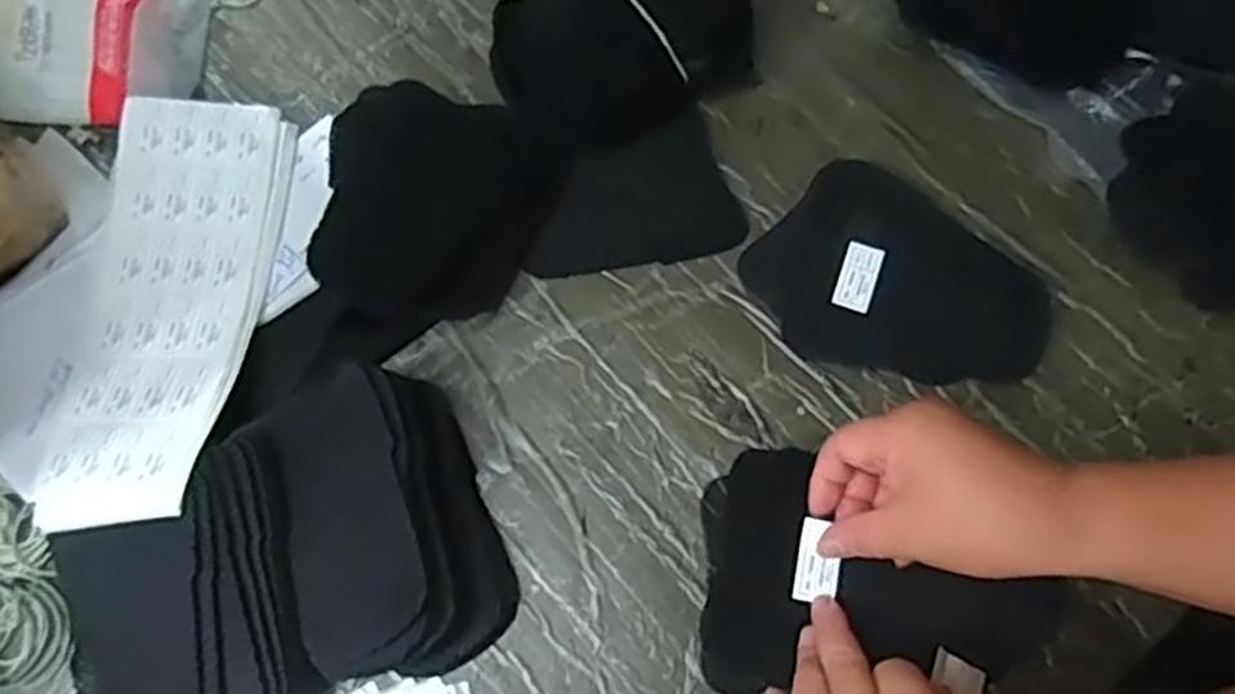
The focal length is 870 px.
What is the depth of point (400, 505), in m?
0.44
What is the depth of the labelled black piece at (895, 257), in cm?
52.0
